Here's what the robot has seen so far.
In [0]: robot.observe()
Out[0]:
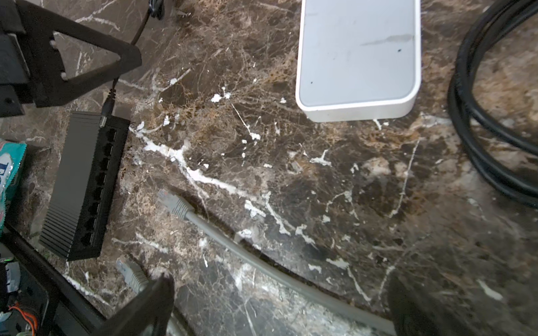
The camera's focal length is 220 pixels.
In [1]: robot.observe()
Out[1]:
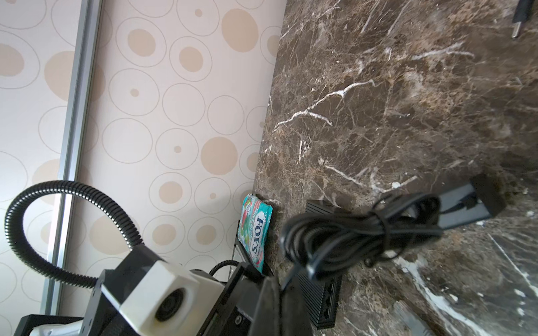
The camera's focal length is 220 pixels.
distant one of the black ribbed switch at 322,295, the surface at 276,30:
the surface at 276,30
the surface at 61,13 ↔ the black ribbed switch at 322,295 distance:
71.3 centimetres
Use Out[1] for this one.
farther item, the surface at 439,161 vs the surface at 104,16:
the surface at 104,16
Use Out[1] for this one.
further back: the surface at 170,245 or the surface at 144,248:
the surface at 170,245
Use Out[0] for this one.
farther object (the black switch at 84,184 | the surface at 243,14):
the black switch at 84,184
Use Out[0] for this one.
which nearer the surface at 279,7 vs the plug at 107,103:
the surface at 279,7
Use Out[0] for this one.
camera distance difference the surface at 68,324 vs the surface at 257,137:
8.0 centimetres
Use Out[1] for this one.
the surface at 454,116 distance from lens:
18.3 centimetres
